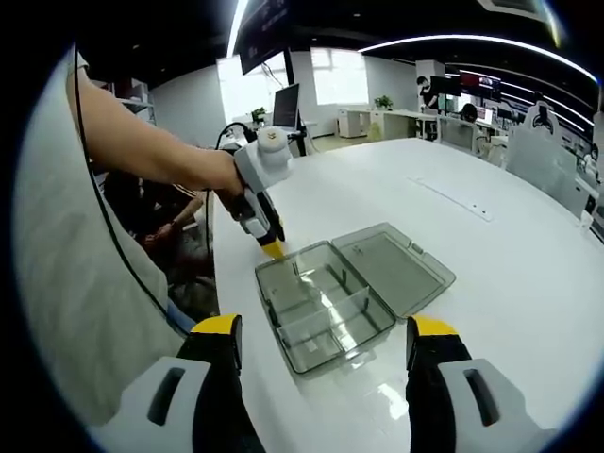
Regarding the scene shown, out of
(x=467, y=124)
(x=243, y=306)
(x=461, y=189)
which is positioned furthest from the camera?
(x=467, y=124)

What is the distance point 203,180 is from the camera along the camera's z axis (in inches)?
8.76

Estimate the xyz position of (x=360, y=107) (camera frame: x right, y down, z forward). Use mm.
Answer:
(1073, -3164, 4338)

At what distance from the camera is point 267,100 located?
344.1cm

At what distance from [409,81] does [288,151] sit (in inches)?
246.88

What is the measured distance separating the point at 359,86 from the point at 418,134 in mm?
1951

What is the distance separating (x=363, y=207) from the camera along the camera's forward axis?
1.480 ft

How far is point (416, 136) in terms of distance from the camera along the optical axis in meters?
3.804

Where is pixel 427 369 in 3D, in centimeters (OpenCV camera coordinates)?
(4.3, 5.4, 5.5)

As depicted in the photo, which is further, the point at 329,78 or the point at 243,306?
the point at 329,78

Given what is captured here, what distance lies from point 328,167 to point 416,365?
2.290 feet

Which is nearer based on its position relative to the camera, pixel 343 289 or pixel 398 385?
pixel 398 385

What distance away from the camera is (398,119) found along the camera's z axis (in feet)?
11.365

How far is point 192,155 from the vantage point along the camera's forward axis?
20.9 centimetres

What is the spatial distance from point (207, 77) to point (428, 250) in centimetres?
459.6

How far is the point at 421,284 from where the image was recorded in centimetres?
24.2

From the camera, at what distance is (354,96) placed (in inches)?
162.81
